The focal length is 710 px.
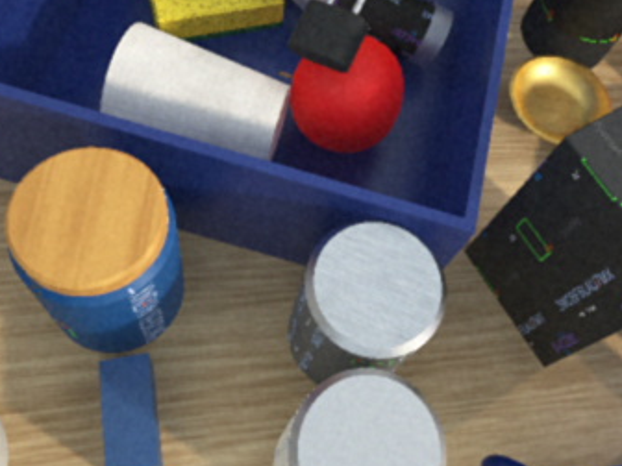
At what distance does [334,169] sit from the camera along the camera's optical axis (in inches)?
19.70

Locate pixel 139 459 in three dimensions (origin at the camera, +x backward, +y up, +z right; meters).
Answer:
(-0.388, -0.117, -0.088)

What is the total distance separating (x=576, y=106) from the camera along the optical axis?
544mm

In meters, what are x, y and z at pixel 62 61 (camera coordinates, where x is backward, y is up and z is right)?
(-0.507, 0.123, -0.177)

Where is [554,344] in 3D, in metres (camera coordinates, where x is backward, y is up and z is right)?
(-0.441, -0.070, 0.153)

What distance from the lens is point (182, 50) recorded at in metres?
0.438

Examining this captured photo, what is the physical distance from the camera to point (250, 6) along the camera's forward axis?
0.507 meters

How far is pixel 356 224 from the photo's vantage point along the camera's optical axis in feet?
1.212

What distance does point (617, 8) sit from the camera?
484mm

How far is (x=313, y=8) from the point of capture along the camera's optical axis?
16.59 inches

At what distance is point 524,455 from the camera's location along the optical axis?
1.462ft

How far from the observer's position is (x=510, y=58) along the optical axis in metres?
0.559
